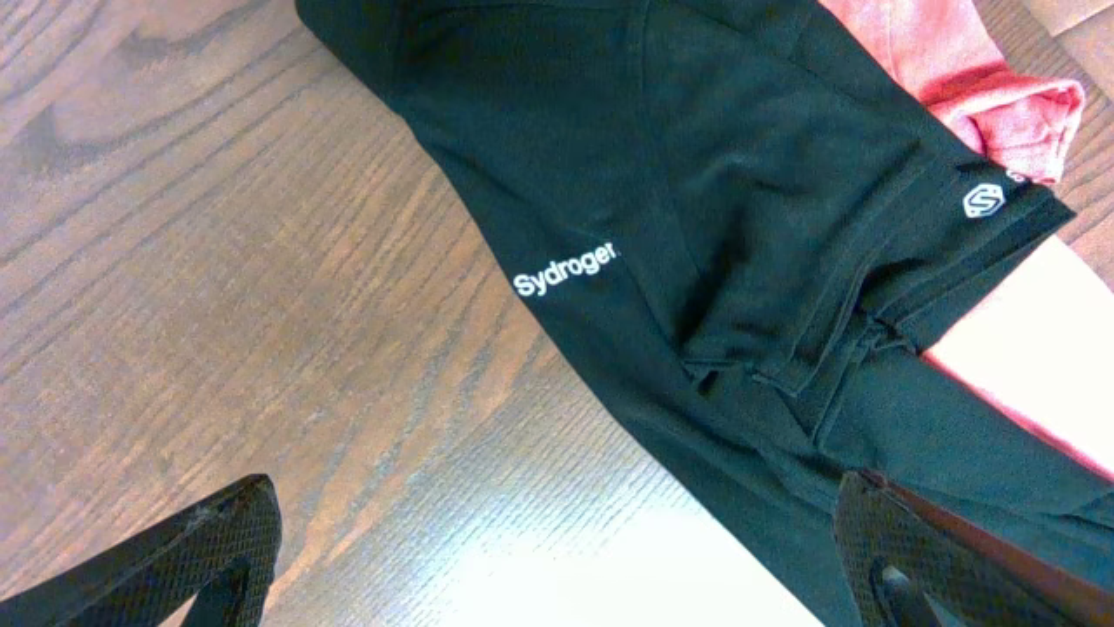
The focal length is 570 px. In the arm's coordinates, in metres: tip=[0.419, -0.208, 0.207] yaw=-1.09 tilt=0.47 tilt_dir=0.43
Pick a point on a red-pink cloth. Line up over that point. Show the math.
Red-pink cloth: at (1027, 349)
Where the gripper would land: (543, 392)
Error right in the image ≈ 0.261 m
Error up in the image ≈ 0.025 m
Image right, in the arm's axes = (cos(yaw), sin(yaw)) = (cos(-1.09), sin(-1.09)) = (0.462, -0.887)
Image up, in the arm's axes = (-sin(yaw), cos(yaw)) = (0.887, 0.462)
Move = error right × image right + error up × image up = 0.261 × (0.462, -0.887) + 0.025 × (0.887, 0.462) = (0.143, -0.220) m
New position = tip + move = (0.419, -0.208) + (0.143, -0.220) = (0.562, -0.428) m
Length of the move = √(0.143² + (-0.220)²) = 0.262 m
Already lined up (within 0.02 m)? 0.262 ≥ 0.02, so no
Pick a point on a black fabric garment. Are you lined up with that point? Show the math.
Black fabric garment: at (721, 194)
Where the gripper would land: (543, 392)
Error right in the image ≈ 0.093 m
Error up in the image ≈ 0.106 m
Image right, in the arm's axes = (cos(yaw), sin(yaw)) = (cos(-1.09), sin(-1.09)) = (0.462, -0.887)
Image up, in the arm's axes = (-sin(yaw), cos(yaw)) = (0.887, 0.462)
Move = error right × image right + error up × image up = 0.093 × (0.462, -0.887) + 0.106 × (0.887, 0.462) = (0.137, -0.034) m
New position = tip + move = (0.419, -0.208) + (0.137, -0.034) = (0.556, -0.242) m
Length of the move = √(0.137² + (-0.034)²) = 0.141 m
Lined up (within 0.02 m)? 0.141 ≥ 0.02, so no
